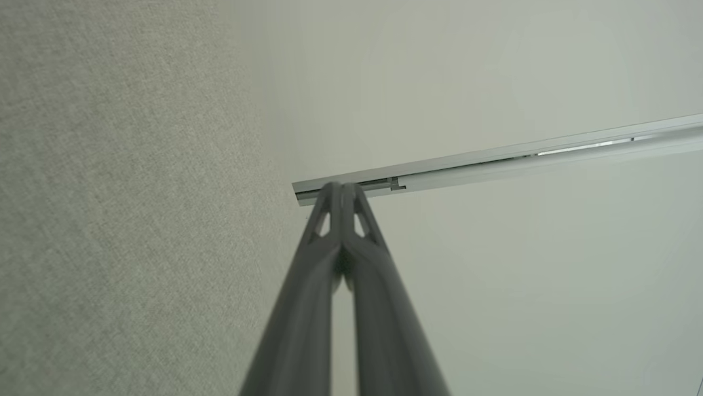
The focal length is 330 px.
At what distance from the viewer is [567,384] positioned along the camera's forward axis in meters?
0.991

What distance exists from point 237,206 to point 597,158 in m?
0.748

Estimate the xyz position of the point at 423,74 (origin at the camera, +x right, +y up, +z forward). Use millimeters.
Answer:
(140, 242, 636)

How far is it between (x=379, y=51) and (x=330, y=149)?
0.228m

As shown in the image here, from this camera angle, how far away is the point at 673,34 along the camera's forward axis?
0.557 m

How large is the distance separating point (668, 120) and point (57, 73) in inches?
35.54

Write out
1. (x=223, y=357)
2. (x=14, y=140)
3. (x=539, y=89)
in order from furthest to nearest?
(x=539, y=89) → (x=223, y=357) → (x=14, y=140)

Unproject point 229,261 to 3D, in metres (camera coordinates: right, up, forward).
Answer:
(-0.095, -0.049, 0.264)

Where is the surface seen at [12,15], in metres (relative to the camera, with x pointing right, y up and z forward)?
(-0.148, 0.079, 0.131)

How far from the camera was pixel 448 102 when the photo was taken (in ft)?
2.159

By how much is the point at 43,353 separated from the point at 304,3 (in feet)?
2.056

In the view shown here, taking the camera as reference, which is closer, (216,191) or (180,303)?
(180,303)

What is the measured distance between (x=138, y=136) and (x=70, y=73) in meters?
0.046

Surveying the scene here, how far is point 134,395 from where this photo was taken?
16.9cm

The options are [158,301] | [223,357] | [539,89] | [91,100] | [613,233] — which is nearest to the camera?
[91,100]

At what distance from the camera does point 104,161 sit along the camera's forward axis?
16.8 centimetres

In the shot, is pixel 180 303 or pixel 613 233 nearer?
pixel 180 303

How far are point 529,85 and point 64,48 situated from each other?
27.37 inches

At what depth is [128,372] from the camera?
0.168 m

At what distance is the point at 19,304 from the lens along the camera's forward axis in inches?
4.94

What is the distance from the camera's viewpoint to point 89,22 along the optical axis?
0.168 metres

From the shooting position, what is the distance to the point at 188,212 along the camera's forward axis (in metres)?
0.225

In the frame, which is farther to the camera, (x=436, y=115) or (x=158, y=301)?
(x=436, y=115)
